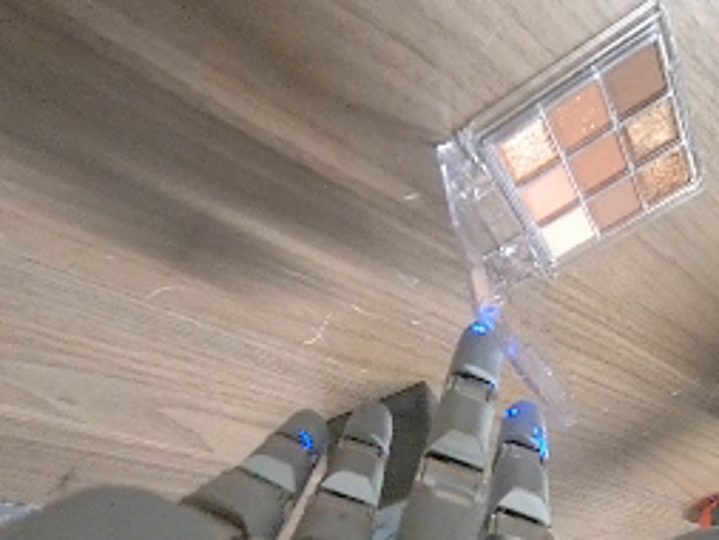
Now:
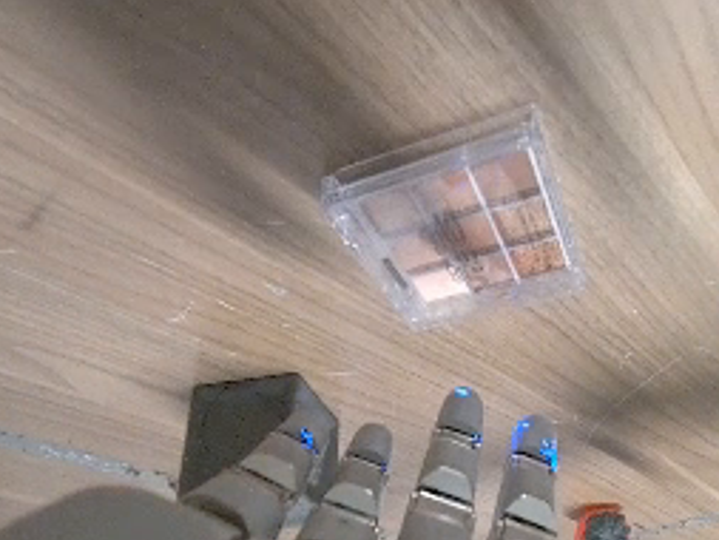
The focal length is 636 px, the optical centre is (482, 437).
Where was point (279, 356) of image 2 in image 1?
[407, 364]
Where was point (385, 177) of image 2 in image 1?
[519, 112]
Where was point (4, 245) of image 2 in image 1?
[160, 283]
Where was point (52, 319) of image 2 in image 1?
[197, 365]
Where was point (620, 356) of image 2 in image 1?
out of view
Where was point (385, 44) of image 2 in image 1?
out of view
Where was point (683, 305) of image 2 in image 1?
out of view
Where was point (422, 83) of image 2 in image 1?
out of view
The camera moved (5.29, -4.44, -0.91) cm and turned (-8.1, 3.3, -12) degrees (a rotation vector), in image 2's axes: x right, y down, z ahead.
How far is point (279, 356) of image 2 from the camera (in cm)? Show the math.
Same point in image 1: (407, 364)
Lens distortion: small
With the camera's turn undone = (407, 364) rotated by (8.1, -3.3, 12) degrees = (394, 252)
Shift in x = 394 - 279 = 115 px
Pixels from centre = 394 - 482 = -88 px
Depth = (focal length * move right - pixels from centre * move ahead) / shift = (636 * 5.29 - (-88) * (-0.91)) / 115 = (3364.44 - 80.08) / 115 = 3284.36 / 115 = 28.6 cm
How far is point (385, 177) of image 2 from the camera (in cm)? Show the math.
Same point in image 1: (519, 112)
Lens distortion: small, but non-square pixels can throw off triangulation
Depth by eye ~ 19.1 cm
